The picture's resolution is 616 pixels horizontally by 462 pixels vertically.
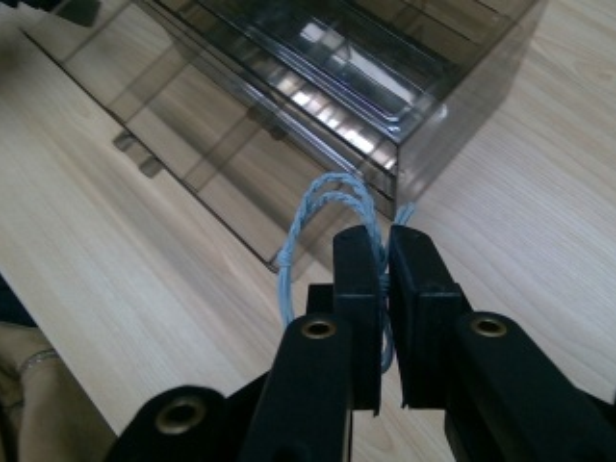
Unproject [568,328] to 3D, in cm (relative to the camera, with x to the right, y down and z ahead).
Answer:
(16.3, 6.1, 24.6)

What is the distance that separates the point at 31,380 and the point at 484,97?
0.361 meters

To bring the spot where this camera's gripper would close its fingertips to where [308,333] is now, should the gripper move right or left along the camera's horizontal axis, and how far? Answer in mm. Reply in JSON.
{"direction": "left", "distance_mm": 18}

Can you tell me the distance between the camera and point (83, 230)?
330 mm

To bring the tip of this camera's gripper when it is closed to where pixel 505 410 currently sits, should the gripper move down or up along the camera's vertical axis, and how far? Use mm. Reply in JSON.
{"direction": "down", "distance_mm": 16}

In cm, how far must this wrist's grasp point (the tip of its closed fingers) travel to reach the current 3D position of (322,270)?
17.7

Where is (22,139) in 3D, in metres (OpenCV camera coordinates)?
(-0.237, -0.076, 0.369)

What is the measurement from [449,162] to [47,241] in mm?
306

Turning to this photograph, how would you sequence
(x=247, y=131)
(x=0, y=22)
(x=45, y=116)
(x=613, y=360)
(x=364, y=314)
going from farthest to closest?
(x=0, y=22)
(x=45, y=116)
(x=247, y=131)
(x=613, y=360)
(x=364, y=314)

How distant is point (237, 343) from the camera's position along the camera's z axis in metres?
0.281

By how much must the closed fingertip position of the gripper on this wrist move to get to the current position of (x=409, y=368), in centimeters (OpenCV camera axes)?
(0.0, 1.9, -3.6)

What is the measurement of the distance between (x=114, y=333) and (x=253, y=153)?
161mm

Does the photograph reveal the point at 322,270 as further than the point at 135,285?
No

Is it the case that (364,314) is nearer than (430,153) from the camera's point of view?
Yes

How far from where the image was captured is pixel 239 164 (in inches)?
12.77

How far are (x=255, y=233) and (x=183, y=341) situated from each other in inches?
3.41

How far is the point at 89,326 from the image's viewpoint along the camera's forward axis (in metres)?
0.304

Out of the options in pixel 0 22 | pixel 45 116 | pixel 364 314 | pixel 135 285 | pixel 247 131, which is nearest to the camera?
pixel 364 314

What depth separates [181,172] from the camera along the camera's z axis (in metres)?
0.331

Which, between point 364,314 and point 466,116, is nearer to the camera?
point 364,314

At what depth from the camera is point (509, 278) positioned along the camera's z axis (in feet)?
0.861

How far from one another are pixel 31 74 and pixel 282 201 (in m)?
0.267

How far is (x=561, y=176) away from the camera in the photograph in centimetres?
27.7

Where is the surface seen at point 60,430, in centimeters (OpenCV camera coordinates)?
(-16.1, 13.0, 28.7)

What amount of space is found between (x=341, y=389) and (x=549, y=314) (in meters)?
0.246

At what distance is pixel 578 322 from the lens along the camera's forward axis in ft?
0.808

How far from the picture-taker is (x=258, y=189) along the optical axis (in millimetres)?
315
